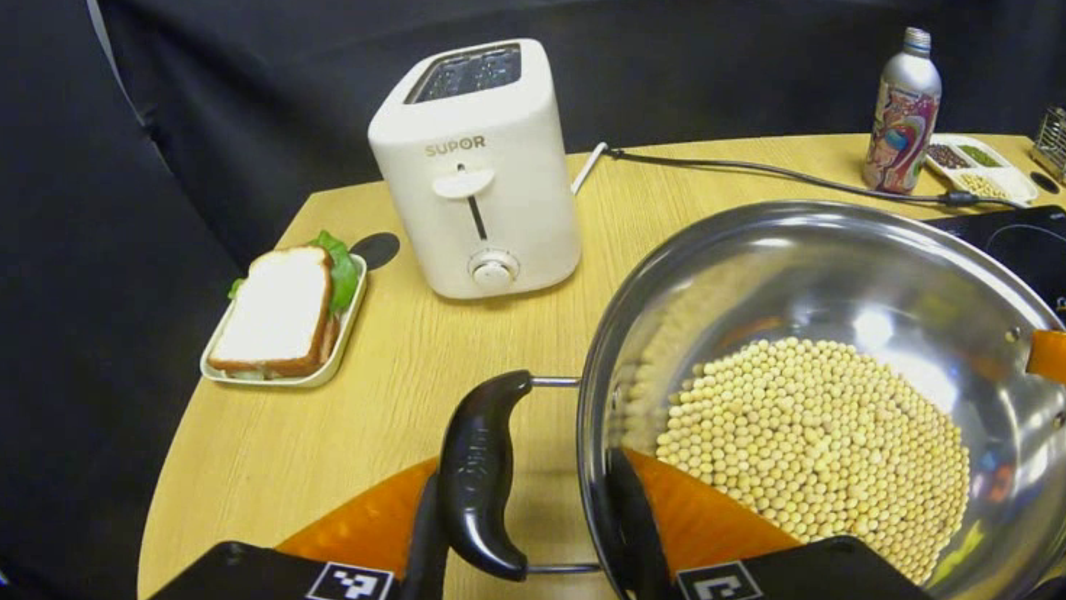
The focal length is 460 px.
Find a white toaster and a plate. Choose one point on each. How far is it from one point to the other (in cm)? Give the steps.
White toaster: at (480, 165), depth: about 25.9 cm
Plate: at (306, 381), depth: about 27.3 cm
Gap in the image plane: about 19.8 cm
Depth gap = 27.3 - 25.9 = 1.4 cm
Straight-line distance = sqrt(gap in the image plane^2 + depth gap^2) = sqrt(19.8^2 + 1.4^2) = 19.8 cm
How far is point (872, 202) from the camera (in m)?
0.36
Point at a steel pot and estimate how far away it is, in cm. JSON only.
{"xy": [856, 290], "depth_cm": 21.8}
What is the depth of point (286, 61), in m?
0.45
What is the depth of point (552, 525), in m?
0.20
